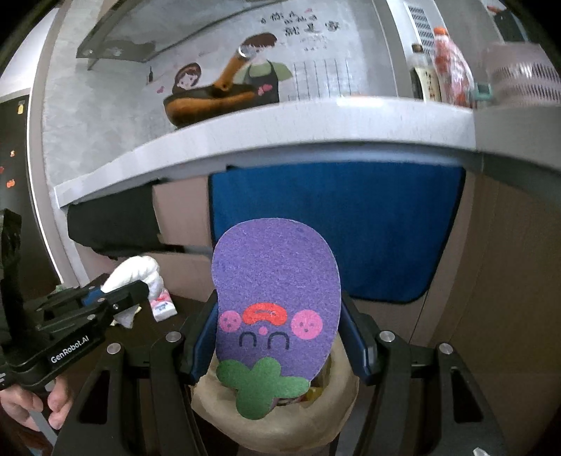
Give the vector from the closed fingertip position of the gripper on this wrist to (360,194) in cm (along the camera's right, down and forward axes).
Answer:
(10.2, -9.2, 12.8)

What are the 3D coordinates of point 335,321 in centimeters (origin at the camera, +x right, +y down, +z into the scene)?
(2.5, 3.7, 8.9)

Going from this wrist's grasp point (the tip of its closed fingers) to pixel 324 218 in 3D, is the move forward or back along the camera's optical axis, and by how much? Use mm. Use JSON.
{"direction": "forward", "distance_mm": 156}

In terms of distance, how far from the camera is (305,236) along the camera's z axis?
114mm

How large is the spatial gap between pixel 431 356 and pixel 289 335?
6.4 centimetres

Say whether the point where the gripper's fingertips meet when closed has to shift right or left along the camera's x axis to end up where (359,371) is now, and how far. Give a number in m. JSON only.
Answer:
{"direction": "right", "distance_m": 0.030}

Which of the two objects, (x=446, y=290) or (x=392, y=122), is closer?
(x=392, y=122)

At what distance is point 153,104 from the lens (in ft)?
2.860

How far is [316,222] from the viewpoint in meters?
0.291

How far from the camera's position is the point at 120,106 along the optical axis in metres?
0.810

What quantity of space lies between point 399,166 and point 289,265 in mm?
214

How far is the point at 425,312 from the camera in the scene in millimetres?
299

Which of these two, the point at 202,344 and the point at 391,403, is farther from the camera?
the point at 202,344

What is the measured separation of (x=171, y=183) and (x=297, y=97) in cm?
62.2

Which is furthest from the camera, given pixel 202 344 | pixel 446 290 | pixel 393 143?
pixel 446 290

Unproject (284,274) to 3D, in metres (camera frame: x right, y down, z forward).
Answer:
(0.002, 0.018, 0.104)

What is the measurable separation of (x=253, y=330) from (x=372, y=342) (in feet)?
0.169

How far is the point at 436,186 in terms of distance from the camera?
218 millimetres

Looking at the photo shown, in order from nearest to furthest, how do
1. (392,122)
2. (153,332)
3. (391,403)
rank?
(391,403) → (392,122) → (153,332)

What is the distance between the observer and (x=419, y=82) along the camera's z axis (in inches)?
13.90

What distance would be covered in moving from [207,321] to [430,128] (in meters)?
0.277

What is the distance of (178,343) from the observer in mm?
71

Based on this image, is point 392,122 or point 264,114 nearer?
point 392,122

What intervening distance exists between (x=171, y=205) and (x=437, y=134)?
437 mm

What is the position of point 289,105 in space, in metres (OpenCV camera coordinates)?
(0.011, -0.155, 0.220)

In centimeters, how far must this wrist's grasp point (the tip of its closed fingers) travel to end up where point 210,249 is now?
29.7

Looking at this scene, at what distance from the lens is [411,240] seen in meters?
0.256
